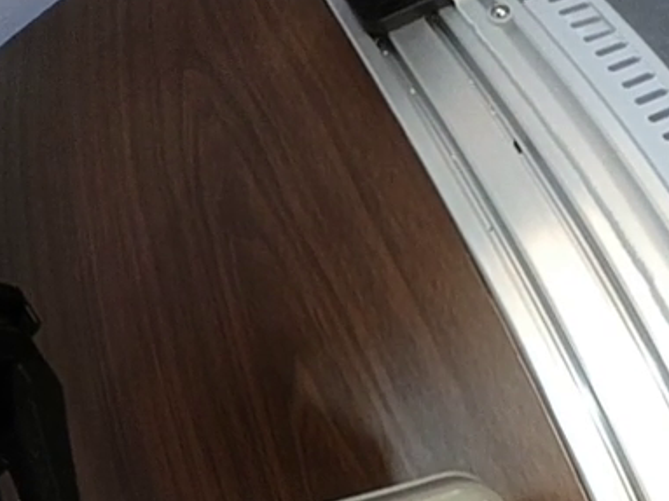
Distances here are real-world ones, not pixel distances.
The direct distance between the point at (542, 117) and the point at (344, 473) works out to 17.6 cm.
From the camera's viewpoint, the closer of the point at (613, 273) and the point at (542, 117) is the point at (613, 273).
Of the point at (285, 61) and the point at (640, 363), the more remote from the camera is the point at (285, 61).
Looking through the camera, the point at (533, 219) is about 23.4 cm away.
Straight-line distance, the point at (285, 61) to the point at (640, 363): 23.6 cm.
